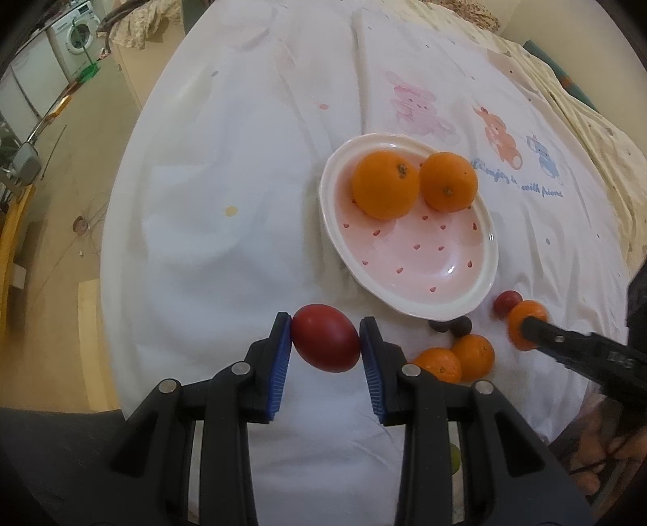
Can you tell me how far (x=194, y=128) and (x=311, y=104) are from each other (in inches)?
5.33

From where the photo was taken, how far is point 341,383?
16.6 centimetres

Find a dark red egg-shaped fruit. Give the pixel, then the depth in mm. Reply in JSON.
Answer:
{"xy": [325, 343], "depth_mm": 106}

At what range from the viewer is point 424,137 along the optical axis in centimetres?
27.9

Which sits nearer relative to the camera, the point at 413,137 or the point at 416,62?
the point at 413,137

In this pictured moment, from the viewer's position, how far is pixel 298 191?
0.207m

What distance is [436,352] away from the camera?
172mm

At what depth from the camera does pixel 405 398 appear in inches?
2.67

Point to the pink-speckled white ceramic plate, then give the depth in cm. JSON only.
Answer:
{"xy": [477, 301], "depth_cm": 19.4}

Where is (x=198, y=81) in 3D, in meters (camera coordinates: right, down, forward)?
(-0.146, -0.206, 0.205)

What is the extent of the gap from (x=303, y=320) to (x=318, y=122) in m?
0.219

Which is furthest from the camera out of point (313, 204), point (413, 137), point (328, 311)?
point (413, 137)

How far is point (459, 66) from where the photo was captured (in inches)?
15.14

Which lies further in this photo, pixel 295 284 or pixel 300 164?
pixel 300 164

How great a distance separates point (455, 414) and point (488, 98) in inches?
22.93

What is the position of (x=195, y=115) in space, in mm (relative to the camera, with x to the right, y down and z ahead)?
(-128, -143, 192)

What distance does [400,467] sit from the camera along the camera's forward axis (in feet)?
0.464

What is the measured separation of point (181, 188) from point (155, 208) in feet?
0.089

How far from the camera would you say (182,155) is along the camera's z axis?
0.593 feet
